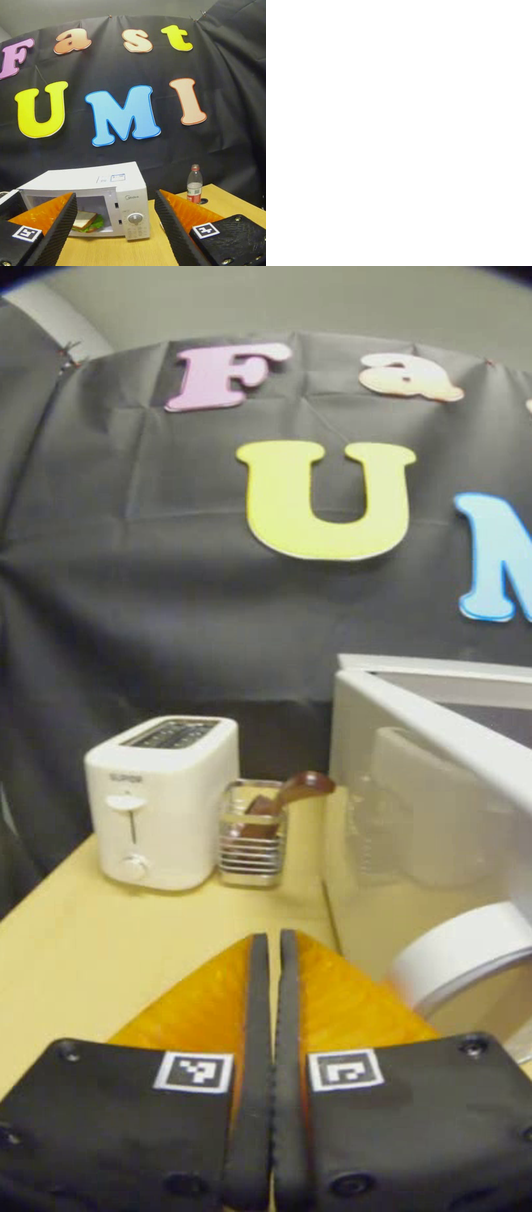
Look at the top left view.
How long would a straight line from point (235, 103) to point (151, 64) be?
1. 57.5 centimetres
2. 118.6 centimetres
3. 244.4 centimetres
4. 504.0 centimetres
1. 57.5 centimetres

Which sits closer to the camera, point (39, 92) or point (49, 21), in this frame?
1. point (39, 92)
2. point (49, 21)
1. point (39, 92)

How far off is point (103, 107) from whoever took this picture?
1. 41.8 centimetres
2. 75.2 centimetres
2. 75.2 centimetres

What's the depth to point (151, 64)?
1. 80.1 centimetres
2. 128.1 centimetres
1. 80.1 centimetres

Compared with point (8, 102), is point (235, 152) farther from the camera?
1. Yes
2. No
1. Yes

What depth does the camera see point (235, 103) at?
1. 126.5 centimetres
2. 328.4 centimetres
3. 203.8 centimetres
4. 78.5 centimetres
4. 78.5 centimetres

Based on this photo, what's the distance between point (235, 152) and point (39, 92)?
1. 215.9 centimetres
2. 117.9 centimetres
2. 117.9 centimetres

